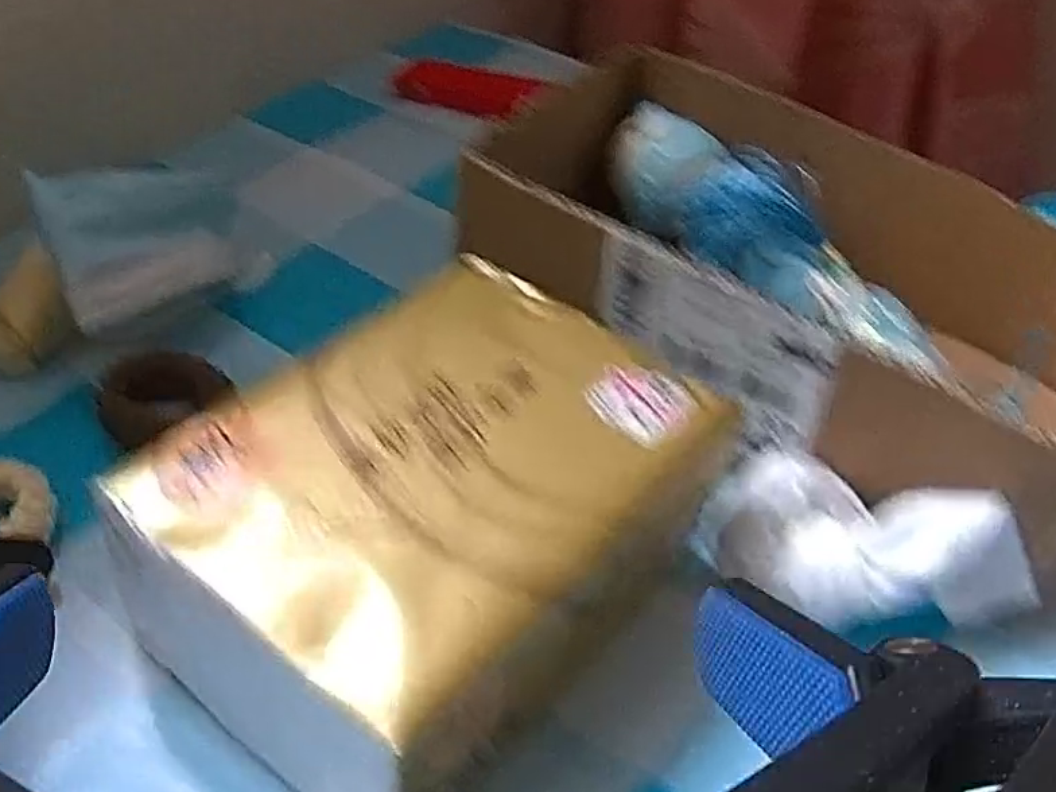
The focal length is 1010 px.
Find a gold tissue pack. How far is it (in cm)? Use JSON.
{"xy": [372, 558], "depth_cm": 20.5}
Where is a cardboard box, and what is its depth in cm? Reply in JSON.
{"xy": [1031, 315], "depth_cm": 32.9}
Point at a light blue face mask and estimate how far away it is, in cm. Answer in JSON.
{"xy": [140, 243], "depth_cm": 33.2}
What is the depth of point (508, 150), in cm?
33.6
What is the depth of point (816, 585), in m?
0.25
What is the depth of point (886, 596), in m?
0.24
